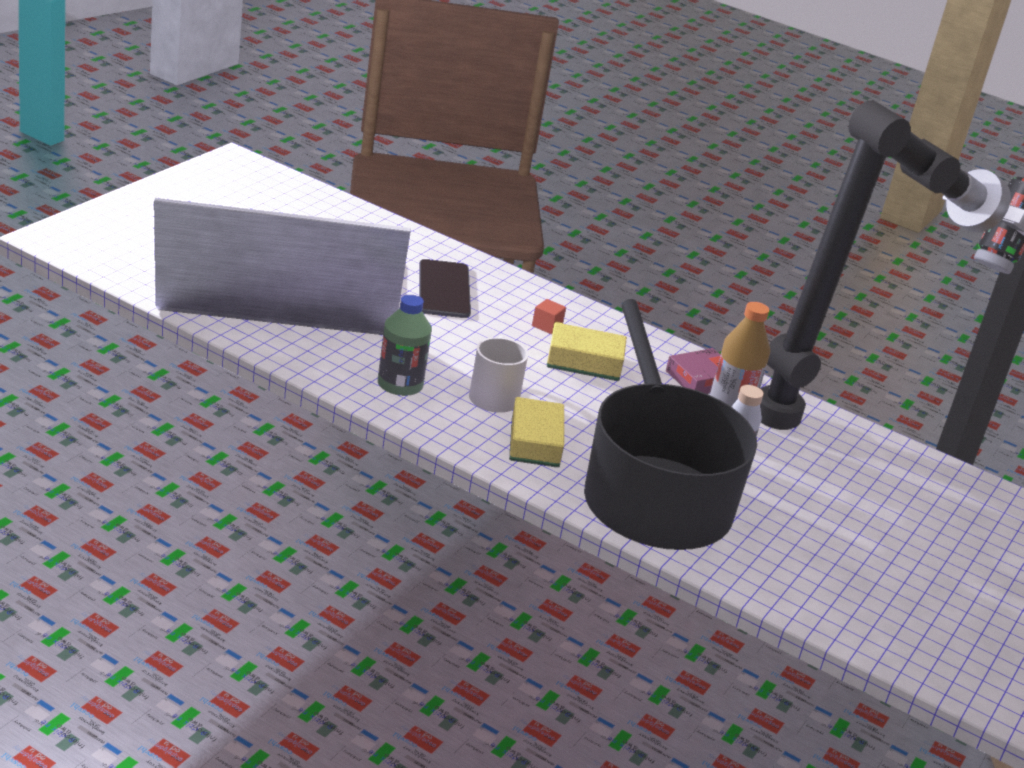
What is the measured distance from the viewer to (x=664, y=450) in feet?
6.904

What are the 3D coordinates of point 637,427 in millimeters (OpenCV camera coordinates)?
(163, 57, 2081)

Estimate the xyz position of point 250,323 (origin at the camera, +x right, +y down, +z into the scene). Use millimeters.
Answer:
(-367, -85, 2244)

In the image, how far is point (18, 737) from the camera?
2.715m

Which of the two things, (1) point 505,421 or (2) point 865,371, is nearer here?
(1) point 505,421

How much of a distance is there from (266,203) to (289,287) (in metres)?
0.406

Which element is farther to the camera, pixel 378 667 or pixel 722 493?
pixel 378 667

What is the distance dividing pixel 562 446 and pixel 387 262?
0.355 meters

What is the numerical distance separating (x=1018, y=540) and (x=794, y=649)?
416mm

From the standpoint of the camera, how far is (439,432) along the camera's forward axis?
2089mm

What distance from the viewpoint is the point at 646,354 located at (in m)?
2.093

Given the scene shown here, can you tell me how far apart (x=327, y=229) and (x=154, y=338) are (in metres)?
1.836

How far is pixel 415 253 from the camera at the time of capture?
249.6 cm

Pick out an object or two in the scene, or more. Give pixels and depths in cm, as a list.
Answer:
- laptop (277,266): 216.5 cm
- box (694,369): 227.4 cm

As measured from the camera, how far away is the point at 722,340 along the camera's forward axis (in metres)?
4.261

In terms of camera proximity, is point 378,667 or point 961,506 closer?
point 961,506

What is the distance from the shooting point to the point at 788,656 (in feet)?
10.523

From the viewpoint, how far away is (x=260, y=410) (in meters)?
3.649
